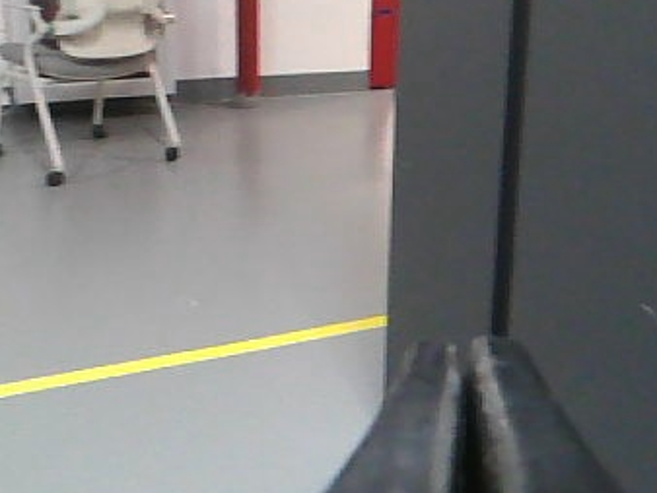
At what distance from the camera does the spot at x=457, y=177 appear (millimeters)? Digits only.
1545
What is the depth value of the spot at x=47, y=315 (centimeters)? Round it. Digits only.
256
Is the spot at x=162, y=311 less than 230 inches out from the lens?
yes
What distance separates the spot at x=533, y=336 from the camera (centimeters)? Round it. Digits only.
140
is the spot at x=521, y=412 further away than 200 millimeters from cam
no
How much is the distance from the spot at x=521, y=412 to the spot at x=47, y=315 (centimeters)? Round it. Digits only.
257
